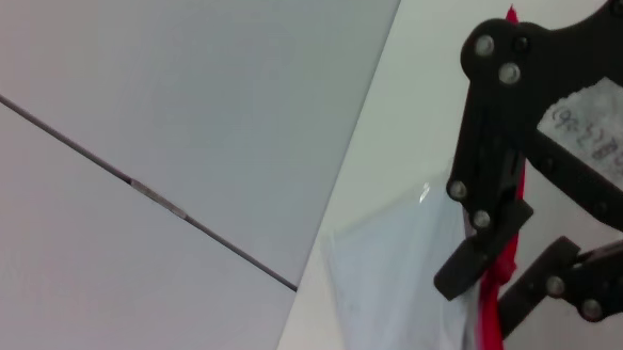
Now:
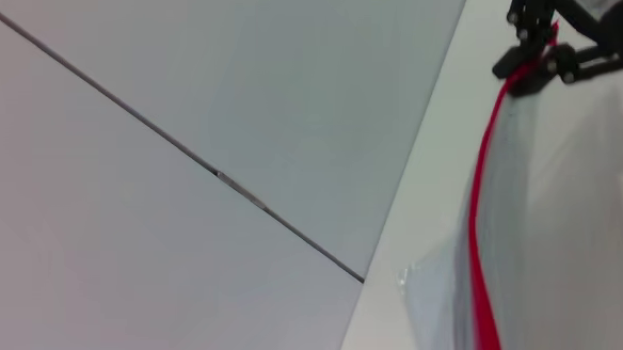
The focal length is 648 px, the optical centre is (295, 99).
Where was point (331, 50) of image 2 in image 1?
[260, 43]
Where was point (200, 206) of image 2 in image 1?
[110, 219]
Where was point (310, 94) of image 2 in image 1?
[238, 91]
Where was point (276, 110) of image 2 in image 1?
[199, 109]
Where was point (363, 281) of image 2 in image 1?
[296, 289]
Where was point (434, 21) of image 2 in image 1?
[372, 11]
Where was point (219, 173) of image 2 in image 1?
[133, 181]
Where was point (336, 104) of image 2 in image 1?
[266, 101]
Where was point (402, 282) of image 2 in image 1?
[336, 290]
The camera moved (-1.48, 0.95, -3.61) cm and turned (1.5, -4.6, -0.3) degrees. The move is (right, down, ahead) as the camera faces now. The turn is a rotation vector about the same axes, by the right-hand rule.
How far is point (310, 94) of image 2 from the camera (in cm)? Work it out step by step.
In image 1: (238, 91)
Lens distortion: small
With the camera's turn undone = (238, 91) rotated by (-1.5, 4.6, 0.3) degrees = (290, 108)
Parallax in x = 290 − 310 = -20 px
Pixels from centre = 290 − 295 = -5 px
Depth = (focal length × move right − pixels from centre × move ahead) ÷ parallax = (648 × (-1.48) − (-5) × (-3.61)) ÷ (-20) = (-959.04 − 18.05) ÷ (-20) = -977.09 ÷ (-20) = 48.9 cm
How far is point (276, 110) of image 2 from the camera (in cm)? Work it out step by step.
In image 1: (199, 109)
Lens distortion: small
With the camera's turn undone = (199, 109) rotated by (-1.5, 4.6, 0.3) degrees = (252, 125)
Parallax in x = 252 − 276 = -24 px
Pixels from centre = 252 − 295 = -43 px
Depth = (focal length × move right − pixels from centre × move ahead) ÷ parallax = (648 × (-1.48) − (-43) × (-3.61)) ÷ (-24) = (-959.04 − 155.23) ÷ (-24) = -1114.27 ÷ (-24) = 46.4 cm
